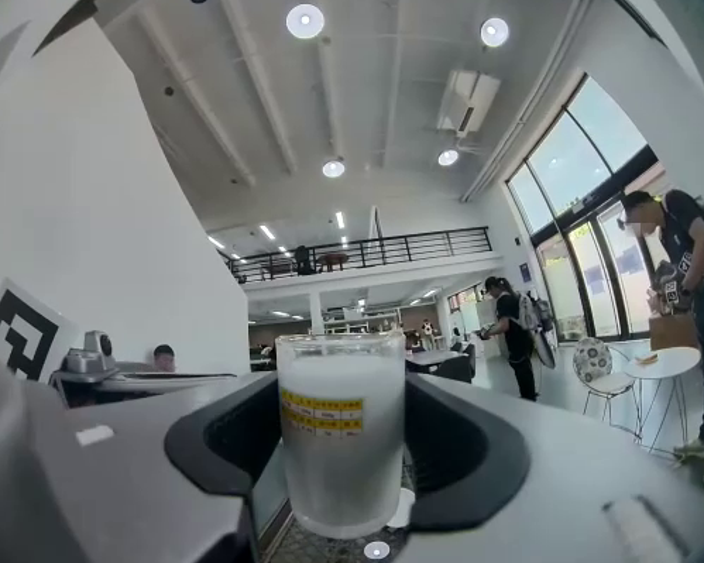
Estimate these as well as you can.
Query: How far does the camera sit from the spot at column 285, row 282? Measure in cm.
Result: 480.2 cm
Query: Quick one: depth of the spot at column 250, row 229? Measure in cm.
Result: 644.8 cm
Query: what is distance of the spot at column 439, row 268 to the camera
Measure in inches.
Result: 192.9 in
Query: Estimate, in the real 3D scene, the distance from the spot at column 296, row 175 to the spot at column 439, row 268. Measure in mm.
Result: 4675 mm
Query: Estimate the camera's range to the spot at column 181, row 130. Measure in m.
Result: 3.429 m
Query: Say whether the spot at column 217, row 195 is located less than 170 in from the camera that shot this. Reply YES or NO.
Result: NO
